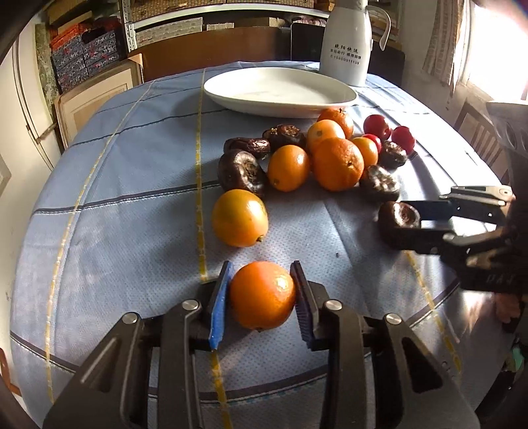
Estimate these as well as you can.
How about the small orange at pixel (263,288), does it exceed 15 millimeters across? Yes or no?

yes

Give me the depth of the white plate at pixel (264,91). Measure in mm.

321 millimeters

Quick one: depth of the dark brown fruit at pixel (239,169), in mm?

143 millimeters

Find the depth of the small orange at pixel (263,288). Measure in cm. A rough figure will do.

9 centimeters

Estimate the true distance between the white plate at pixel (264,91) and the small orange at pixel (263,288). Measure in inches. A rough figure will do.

14 inches

